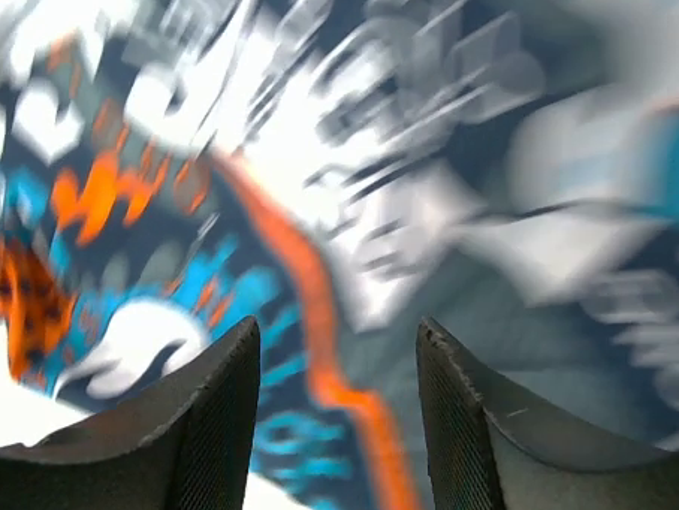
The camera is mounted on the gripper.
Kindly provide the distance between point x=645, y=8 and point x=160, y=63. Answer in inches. roughly 7.6 in
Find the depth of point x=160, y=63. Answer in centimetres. roughly 26.1 cm
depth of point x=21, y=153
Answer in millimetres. roughly 319 mm
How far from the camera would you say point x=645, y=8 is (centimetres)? roughly 16.4 cm
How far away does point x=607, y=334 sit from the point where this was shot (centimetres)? roughly 17.9 cm
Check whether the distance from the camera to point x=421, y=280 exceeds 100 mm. yes
